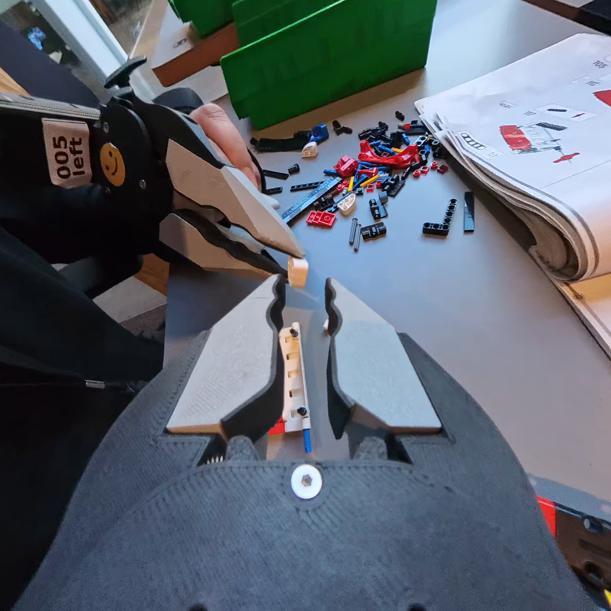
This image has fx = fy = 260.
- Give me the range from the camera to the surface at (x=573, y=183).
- 17.8 cm.
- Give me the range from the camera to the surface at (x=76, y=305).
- 28.2 cm.
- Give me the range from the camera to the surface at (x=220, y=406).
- 6.8 cm.
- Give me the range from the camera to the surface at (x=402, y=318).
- 22.1 cm.
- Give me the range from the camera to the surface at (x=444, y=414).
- 6.7 cm.
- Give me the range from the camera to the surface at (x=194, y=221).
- 16.8 cm.
